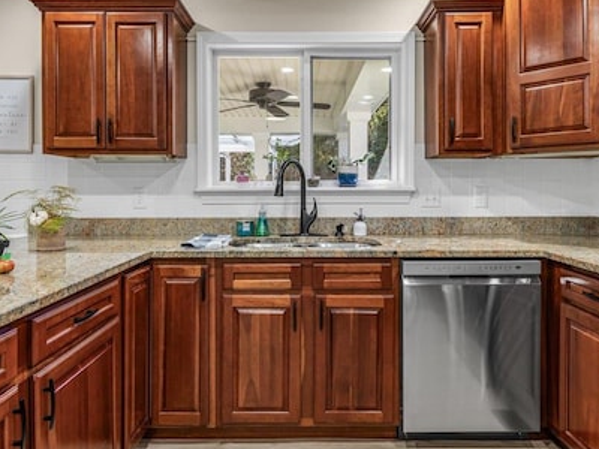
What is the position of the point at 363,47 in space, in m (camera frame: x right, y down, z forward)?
(0.41, -1.14, 3.07)

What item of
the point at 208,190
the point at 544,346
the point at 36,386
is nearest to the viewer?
the point at 36,386

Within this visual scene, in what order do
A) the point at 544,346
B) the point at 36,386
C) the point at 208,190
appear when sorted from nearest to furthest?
1. the point at 36,386
2. the point at 544,346
3. the point at 208,190

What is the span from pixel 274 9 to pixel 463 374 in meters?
2.40

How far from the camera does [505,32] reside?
2602 mm

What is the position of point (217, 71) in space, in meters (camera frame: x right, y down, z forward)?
(-0.53, -1.01, 3.13)

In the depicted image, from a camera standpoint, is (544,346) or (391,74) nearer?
(544,346)

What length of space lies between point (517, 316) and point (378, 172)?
1283 millimetres

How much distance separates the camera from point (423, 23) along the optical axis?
2.92m

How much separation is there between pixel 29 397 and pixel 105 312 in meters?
0.56

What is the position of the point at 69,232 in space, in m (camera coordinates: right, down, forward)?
(-1.46, 0.05, 3.08)

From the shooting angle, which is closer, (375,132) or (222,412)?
(222,412)

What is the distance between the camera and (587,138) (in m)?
2.27

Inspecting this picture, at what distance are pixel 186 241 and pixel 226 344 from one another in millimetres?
656

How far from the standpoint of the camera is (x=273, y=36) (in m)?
3.05

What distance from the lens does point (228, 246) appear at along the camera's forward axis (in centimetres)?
259

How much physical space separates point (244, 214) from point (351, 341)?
1.13m

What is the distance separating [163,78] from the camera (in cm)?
266

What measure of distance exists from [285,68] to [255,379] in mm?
1960

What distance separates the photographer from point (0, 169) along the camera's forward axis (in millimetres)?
3066

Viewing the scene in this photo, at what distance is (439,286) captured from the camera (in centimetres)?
235

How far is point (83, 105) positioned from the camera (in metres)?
2.65
